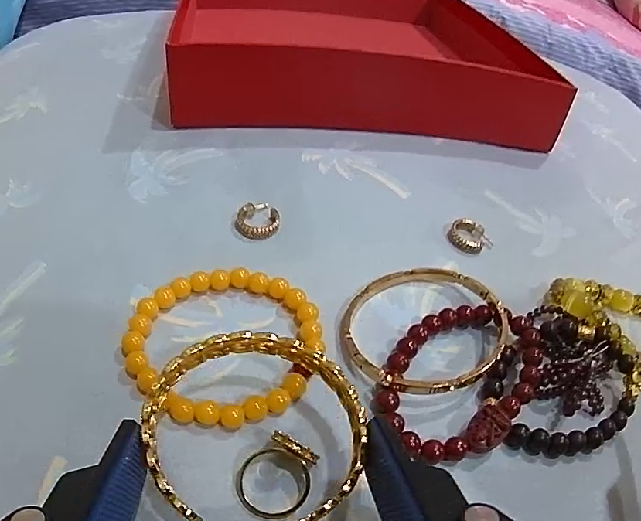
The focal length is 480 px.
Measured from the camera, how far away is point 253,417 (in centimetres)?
13.4

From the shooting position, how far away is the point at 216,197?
20.2cm

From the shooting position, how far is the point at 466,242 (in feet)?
0.660

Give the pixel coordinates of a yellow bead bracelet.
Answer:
(219, 283)

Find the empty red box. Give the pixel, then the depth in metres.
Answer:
(366, 101), 0.245 metres

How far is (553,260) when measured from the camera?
0.688ft

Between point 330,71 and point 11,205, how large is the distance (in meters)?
0.167

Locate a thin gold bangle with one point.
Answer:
[405,283]

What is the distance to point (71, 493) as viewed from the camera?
0.242ft

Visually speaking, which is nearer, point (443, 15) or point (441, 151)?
point (441, 151)

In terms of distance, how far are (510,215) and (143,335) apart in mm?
181

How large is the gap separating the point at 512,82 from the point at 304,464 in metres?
0.230

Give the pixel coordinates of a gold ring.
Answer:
[293, 448]

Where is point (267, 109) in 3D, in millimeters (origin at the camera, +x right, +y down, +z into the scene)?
(-26, -79, 239)

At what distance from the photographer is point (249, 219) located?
0.195m

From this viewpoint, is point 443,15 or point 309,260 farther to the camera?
point 443,15

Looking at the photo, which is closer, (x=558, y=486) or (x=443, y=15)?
(x=558, y=486)

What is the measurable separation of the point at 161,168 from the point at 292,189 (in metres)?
0.063

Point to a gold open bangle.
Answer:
(243, 345)

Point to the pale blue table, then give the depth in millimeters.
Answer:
[18, 263], 160 millimeters

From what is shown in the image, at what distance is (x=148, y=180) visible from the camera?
0.205m

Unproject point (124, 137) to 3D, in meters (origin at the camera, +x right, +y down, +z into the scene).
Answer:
(-0.100, -0.066, 0.228)

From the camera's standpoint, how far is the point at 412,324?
170 millimetres
